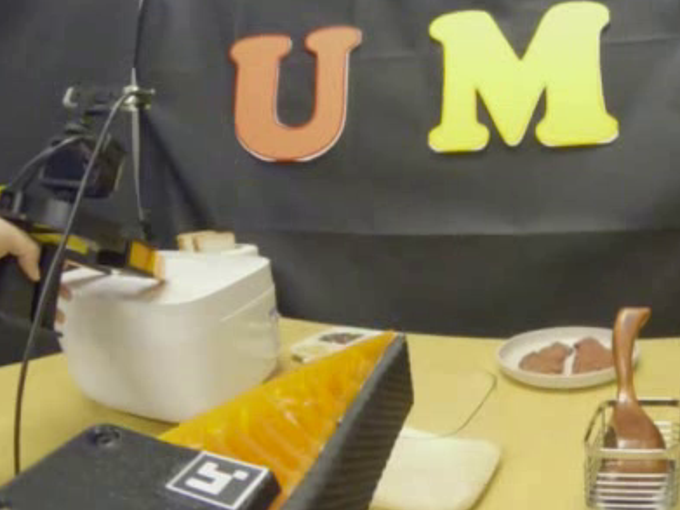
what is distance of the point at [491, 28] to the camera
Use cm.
93.1 cm.

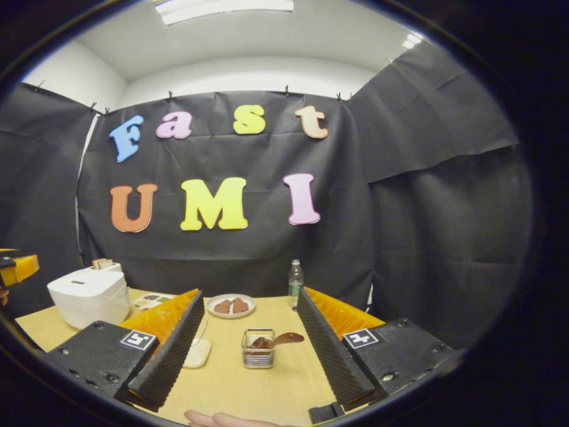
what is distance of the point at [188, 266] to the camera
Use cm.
84.1 cm.

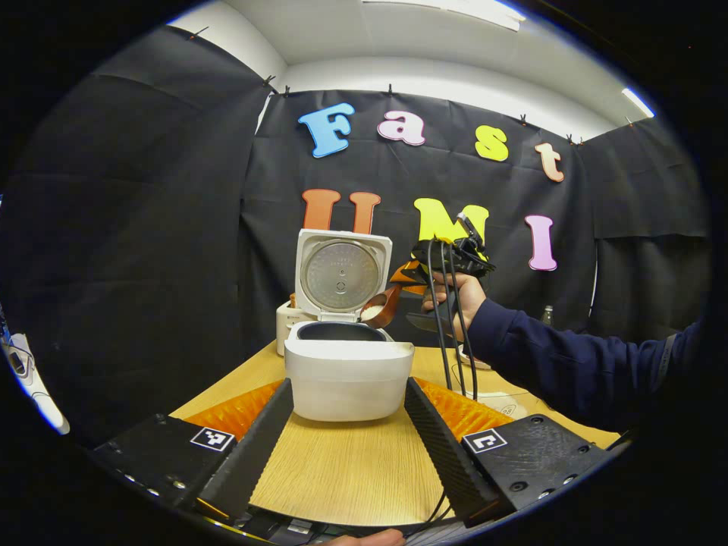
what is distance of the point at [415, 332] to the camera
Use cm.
92.2 cm.

